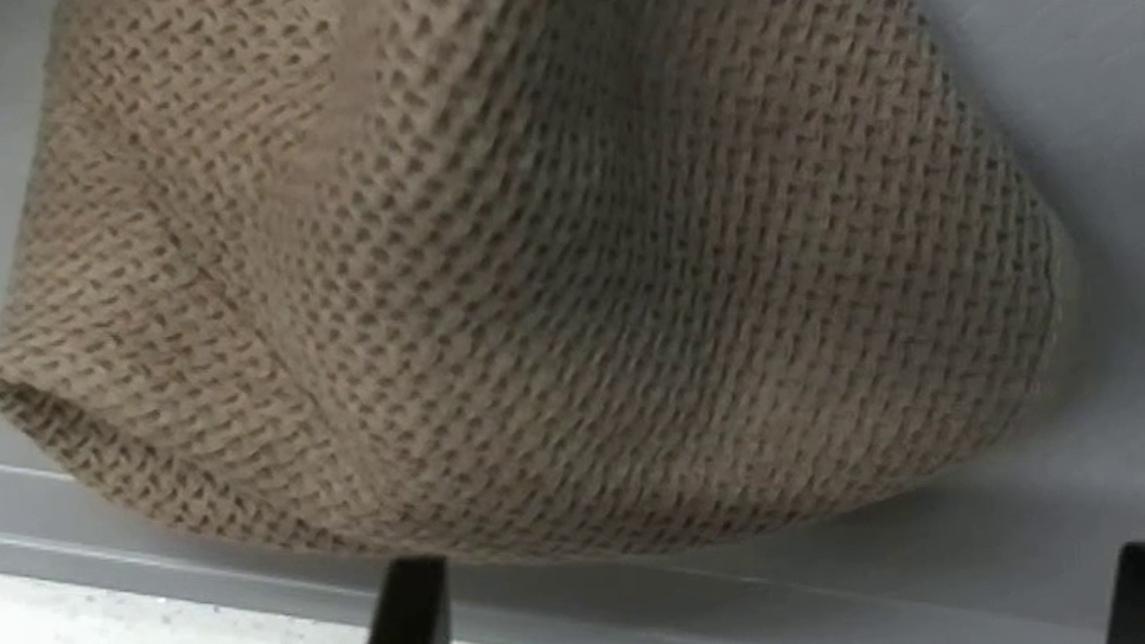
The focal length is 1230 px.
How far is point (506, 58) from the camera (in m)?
0.169
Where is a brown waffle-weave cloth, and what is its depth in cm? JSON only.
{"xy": [548, 260], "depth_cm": 18.9}
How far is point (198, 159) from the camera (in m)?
0.220
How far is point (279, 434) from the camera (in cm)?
22.7
